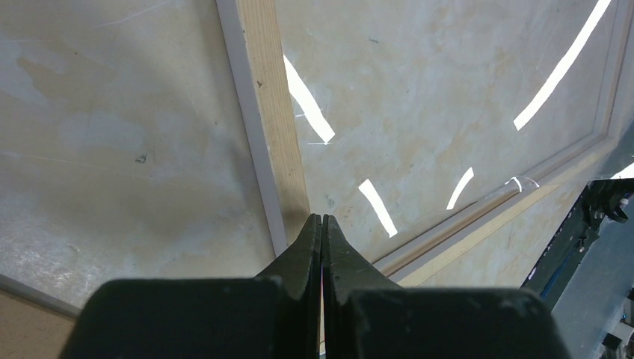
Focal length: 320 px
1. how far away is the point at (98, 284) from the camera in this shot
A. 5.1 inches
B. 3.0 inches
A
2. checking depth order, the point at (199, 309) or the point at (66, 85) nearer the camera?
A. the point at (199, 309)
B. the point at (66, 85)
A
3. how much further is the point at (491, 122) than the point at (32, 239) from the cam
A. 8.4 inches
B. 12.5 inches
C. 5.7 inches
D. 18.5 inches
C
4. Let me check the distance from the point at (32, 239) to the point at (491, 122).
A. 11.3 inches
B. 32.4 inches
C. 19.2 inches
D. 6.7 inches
A
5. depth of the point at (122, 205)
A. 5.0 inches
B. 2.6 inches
A
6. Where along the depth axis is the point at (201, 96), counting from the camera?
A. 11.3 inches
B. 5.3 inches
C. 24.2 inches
B
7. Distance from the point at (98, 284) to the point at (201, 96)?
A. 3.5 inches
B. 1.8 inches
A
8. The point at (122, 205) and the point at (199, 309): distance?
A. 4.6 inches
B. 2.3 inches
A
